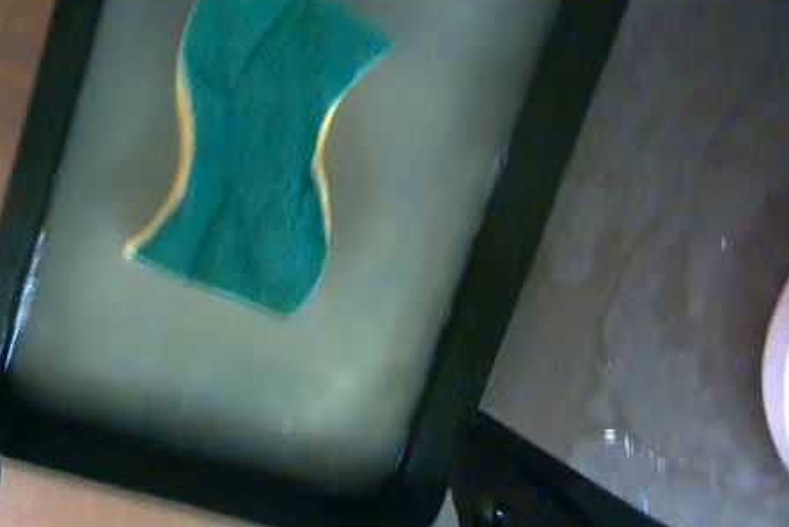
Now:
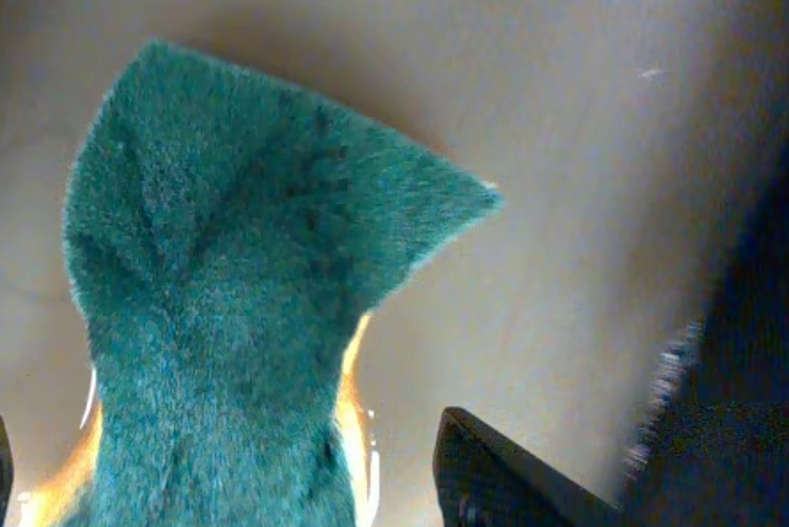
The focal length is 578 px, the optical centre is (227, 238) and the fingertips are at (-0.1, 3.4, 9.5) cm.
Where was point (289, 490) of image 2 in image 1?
[290, 190]
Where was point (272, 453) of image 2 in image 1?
[281, 171]
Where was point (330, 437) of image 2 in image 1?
[310, 174]
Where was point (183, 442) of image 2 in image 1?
[232, 173]
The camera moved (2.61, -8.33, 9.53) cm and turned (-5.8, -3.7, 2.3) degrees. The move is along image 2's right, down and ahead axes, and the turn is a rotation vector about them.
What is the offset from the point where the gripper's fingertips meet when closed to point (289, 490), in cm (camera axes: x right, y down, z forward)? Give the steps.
Same point in image 1: (290, 190)
Lens distortion: small
Without the rotation = (290, 190) rotated by (5.8, 3.7, -2.3) degrees = (326, 126)
Parallax in y = 126 - 490 = -364 px
Pixels from centre = 126 - 238 = -112 px
Depth = (focal length · move down - pixels from centre · move ahead) / parallax = (578 · (-8.33) - (-112) · 9.53) / (-364) = (-4814.74 - (-1067.36)) / (-364) = -3747.38 / (-364) = 10.3 cm
Right of the camera = (x - centre x) · depth / focal length = (289 - 227) · 10.3 / 578 = 1.1 cm
Down from the camera = (y - centre y) · depth / focal length = (490 - 238) · 10.3 / 578 = 4.5 cm
From the fingertips = (right, down, depth) - fingertips = (1.1, 4.5, 10.3) - (-0.1, 3.4, 9.5) = (1.2, 1.1, 0.8) cm
Between the fingers? maybe
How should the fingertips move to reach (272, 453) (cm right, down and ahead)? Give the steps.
Same point in image 1: (281, 171)
Lens distortion: small
Without the rotation = (281, 171) rotated by (5.8, 3.7, -2.3) degrees = (316, 107)
Parallax in y = 107 - 453 = -346 px
Pixels from centre = 107 - 238 = -131 px
Depth = (focal length · move down - pixels from centre · move ahead) / parallax = (578 · (-8.33) - (-131) · 9.53) / (-346) = (-4814.74 - (-1248.43)) / (-346) = -3566.31 / (-346) = 10.3 cm
Right of the camera = (x - centre x) · depth / focal length = (272 - 227) · 10.3 / 578 = 0.8 cm
Down from the camera = (y - centre y) · depth / focal length = (453 - 238) · 10.3 / 578 = 3.8 cm
From the fingertips = (right, down, depth) - fingertips = (0.8, 3.8, 10.3) - (-0.1, 3.4, 9.5) = (0.9, 0.4, 0.8) cm
Between the fingers? yes
